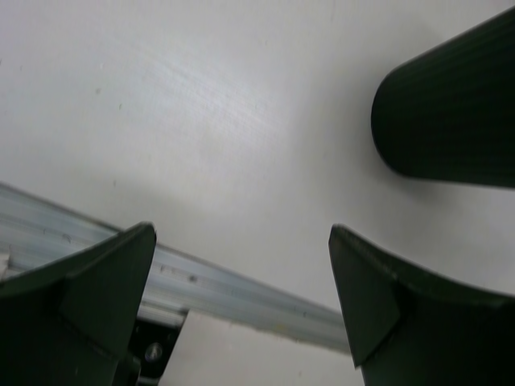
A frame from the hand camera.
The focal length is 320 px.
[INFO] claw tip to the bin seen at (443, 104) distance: 32 cm
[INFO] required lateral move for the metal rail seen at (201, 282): left
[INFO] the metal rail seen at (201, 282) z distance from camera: 41 cm
